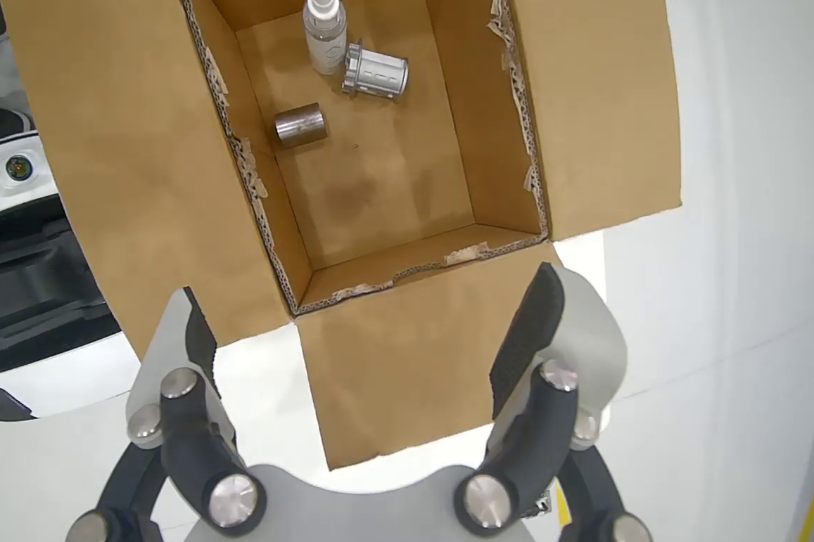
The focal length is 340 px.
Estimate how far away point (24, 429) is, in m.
1.099
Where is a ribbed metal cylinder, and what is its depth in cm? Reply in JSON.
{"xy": [376, 74], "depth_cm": 34.9}
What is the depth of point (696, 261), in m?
1.168
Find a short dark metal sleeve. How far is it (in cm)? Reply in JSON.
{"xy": [301, 126], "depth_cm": 36.3}
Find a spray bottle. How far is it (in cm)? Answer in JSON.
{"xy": [324, 33], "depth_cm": 28.8}
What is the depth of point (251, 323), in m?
0.267
